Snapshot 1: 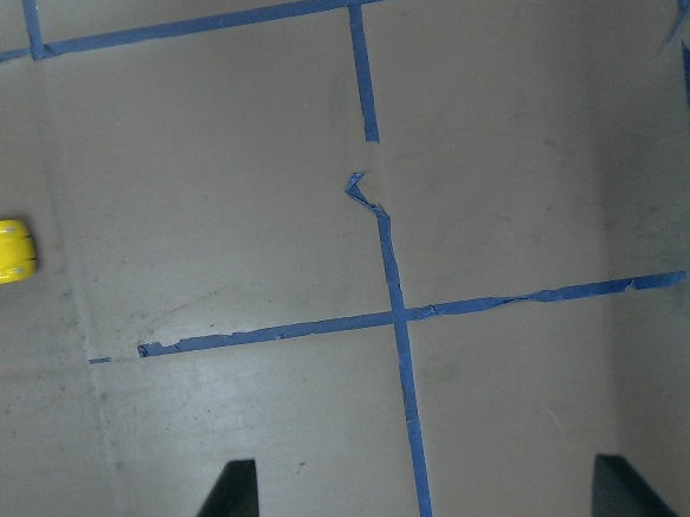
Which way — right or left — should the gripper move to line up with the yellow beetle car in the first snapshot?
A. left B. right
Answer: A
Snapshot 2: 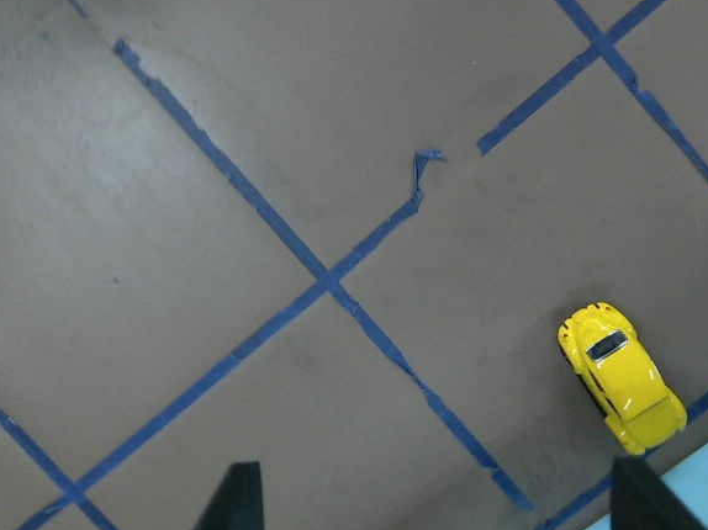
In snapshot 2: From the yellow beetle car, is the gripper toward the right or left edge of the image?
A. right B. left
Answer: B
